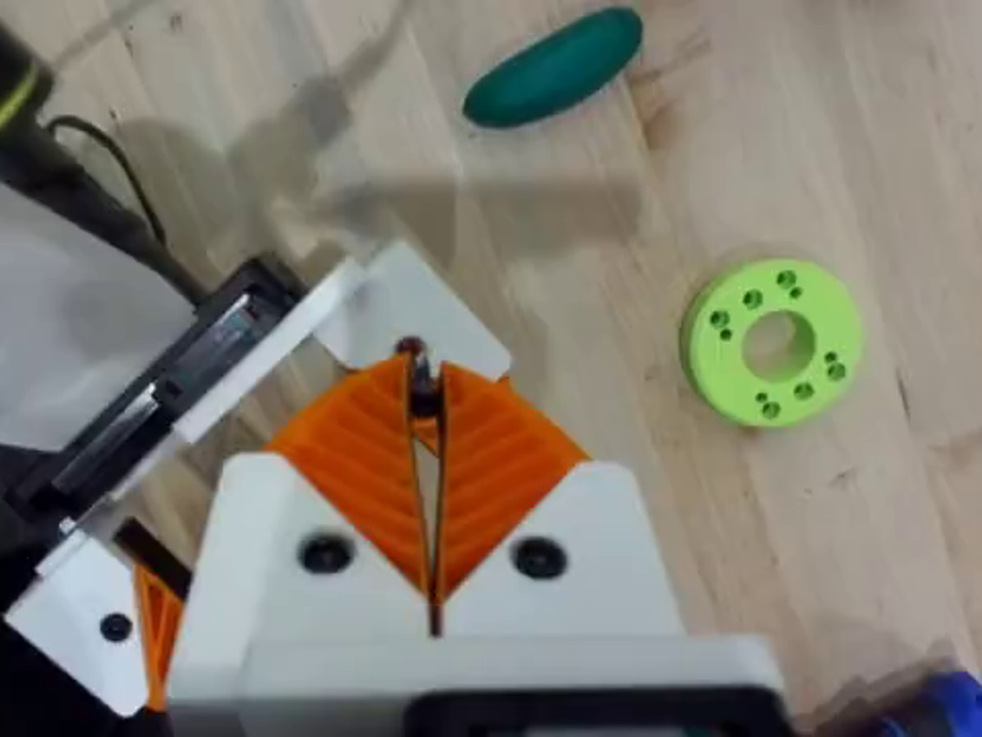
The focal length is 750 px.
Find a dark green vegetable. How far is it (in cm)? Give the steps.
Position in the image: (553, 68)
Edges: (538, 42), (574, 106)
Apparent span = sqrt((574 - 538)^2 + (106 - 42)^2) = 73 px
True span ≈ 3.4 cm
Distance = focal length * true span / apparent span = 750 * 3.4 / 73 = 34.9 cm
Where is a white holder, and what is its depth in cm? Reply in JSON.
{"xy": [373, 297], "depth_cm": 22.4}
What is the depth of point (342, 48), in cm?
37.5
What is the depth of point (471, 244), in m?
0.394
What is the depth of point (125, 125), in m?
0.383
